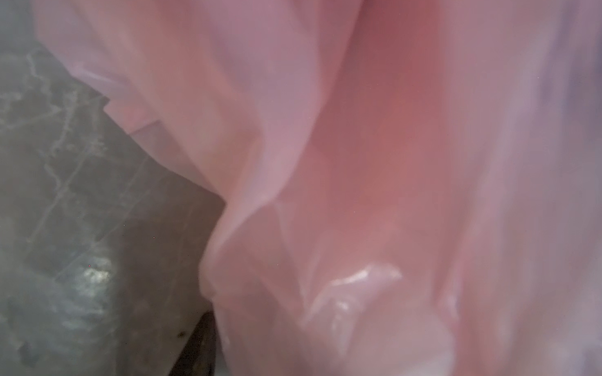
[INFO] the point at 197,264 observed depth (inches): 3.6
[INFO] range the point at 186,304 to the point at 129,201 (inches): 1.5
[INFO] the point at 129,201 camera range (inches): 3.2
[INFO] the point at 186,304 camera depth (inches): 3.6
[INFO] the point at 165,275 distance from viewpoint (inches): 3.5
